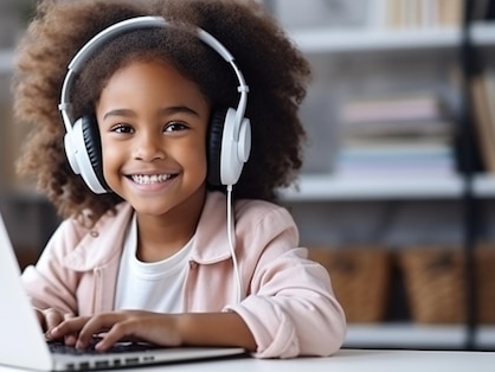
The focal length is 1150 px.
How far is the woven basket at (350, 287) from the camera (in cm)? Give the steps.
Endpoints: (309, 257), (390, 257)
Real span ≈ 20.3 cm
Apparent span = 390 − 309 = 81 px
Depth = focal length × real span ÷ apparent span = 1150 × 20.3 ÷ 81 = 288.2 cm
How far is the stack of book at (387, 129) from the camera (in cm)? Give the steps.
Endpoints: (340, 131), (452, 131)
Real span ≈ 27.9 cm
Apparent span = 452 − 340 = 112 px
Depth = focal length × real span ÷ apparent span = 1150 × 27.9 ÷ 112 = 286.5 cm
